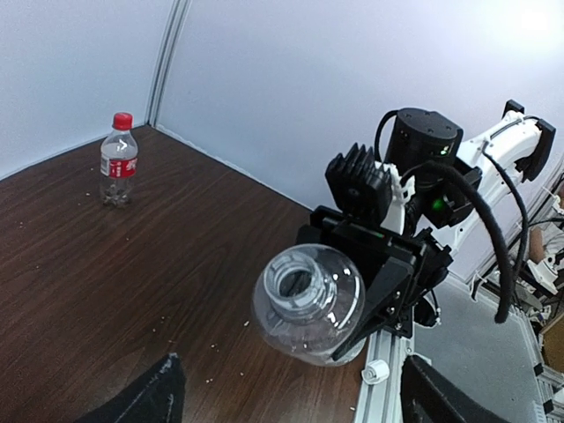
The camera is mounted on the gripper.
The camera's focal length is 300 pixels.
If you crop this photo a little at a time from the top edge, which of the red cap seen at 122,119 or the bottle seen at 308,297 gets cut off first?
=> The red cap.
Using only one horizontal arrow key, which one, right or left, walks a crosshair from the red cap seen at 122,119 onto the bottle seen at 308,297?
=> Right.
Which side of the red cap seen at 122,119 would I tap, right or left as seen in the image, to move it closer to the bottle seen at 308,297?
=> Left.
